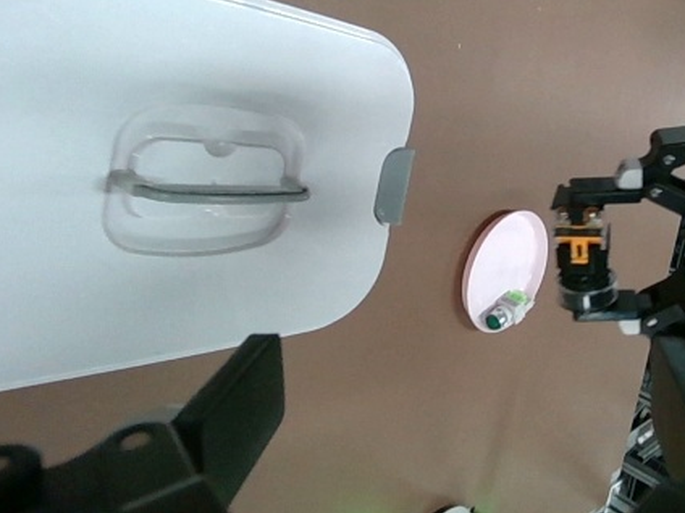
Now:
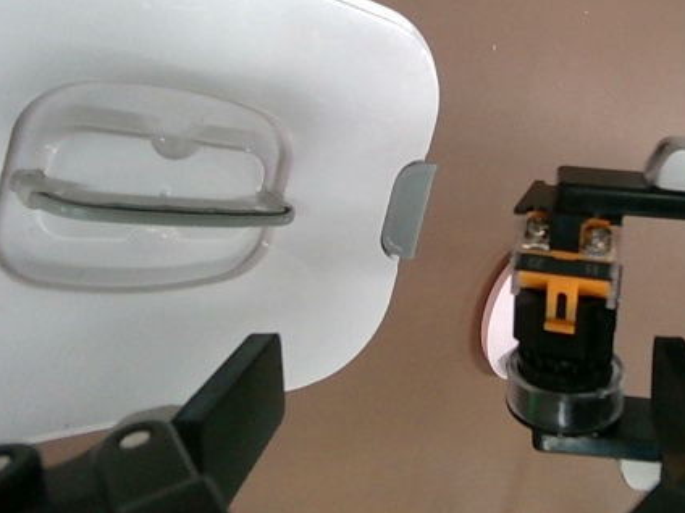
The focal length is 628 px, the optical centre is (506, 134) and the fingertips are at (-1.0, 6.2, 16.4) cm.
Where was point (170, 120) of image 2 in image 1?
[216, 128]
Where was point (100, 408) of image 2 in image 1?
[178, 341]
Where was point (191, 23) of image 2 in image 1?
[225, 56]
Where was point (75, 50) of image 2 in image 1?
[149, 84]
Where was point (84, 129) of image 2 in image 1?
[159, 139]
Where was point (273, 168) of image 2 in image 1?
[290, 159]
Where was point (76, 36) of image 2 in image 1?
[149, 73]
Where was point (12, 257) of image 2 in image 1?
[114, 232]
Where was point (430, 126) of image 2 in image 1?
[408, 119]
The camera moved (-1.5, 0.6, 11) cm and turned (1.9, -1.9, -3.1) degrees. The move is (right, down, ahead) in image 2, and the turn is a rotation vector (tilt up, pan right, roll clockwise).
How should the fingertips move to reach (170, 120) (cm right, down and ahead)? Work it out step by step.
Match in image 1: (216, 128)
Lens distortion: small
Without the rotation = (216, 128) rotated by (-1.9, 1.9, 3.1) degrees = (241, 134)
Parallax in x = 241 − 170 = 71 px
Pixels from centre = 241 − 506 = -265 px
Depth = (focal length × move right − pixels from centre × move ahead) / parallax = (628 × (-1.5) − (-265) × 11) / 71 = (-942 − (-2915)) / 71 = 1973 / 71 = 27.8 cm
Right of the camera = (x − centre x) × depth / focal length = (170 − 506) × 27.8 / 628 = -14.9 cm
Down from the camera = (y − centre y) × depth / focal length = (120 − 134) × 27.8 / 628 = -0.6 cm
From the fingertips = (right, down, depth) − fingertips = (-14.9, -0.6, 27.8) − (-1.0, 6.2, 16.4) = (-13.9, -6.8, 11.4) cm
Between the fingers? no
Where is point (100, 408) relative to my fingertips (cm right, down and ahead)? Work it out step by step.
Match in image 1: (178, 341)
Lens distortion: small
Without the rotation = (178, 341) rotated by (-1.9, 1.9, 3.1) degrees = (190, 343)
Parallax in x = 190 − 100 = 90 px
Pixels from centre = 190 − 506 = -316 px
Depth = (focal length × move right − pixels from centre × move ahead) / parallax = (628 × (-1.5) − (-316) × 11) / 90 = (-942 − (-3476)) / 90 = 2534 / 90 = 28.2 cm
Right of the camera ≈ -18.4 cm
Down from the camera ≈ 12.5 cm
From the fingertips = (right, down, depth) − fingertips = (-18.4, 12.5, 28.2) − (-1.0, 6.2, 16.4) = (-17.4, 6.3, 11.8) cm
Between the fingers? no
